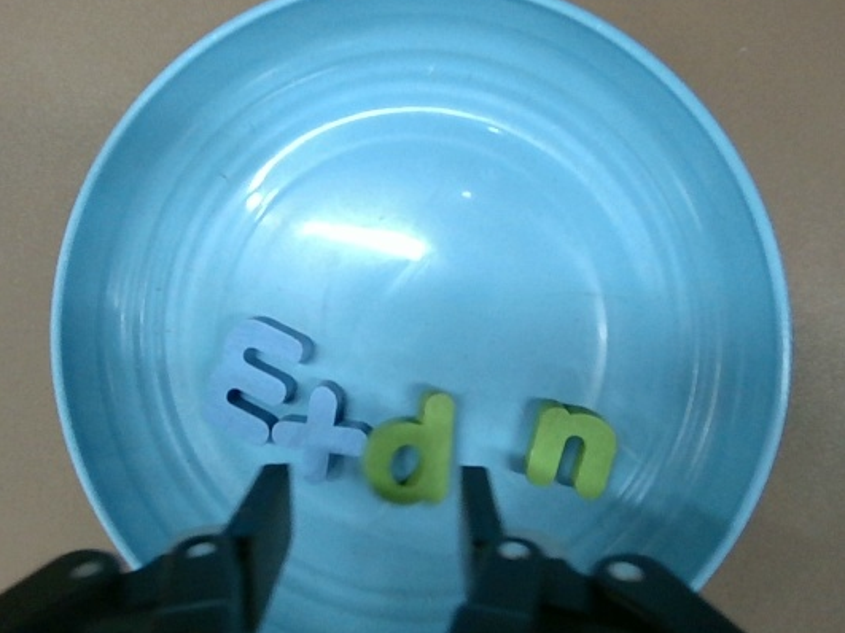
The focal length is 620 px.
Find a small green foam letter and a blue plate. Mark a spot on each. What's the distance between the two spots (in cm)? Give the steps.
Small green foam letter: at (559, 423), depth ≈ 17.7 cm
Blue plate: at (435, 170), depth ≈ 18.4 cm
Offset in the image plane ≈ 8.2 cm
Depth offset = 18.4 - 17.7 = 0.7 cm
Straight-line distance = sqrt(offset in the image plane^2 + depth offset^2) = sqrt(8.2^2 + 0.7^2) = 8.2 cm
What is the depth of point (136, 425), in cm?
18.6
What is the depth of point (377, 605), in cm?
18.2
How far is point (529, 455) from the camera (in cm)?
18.0
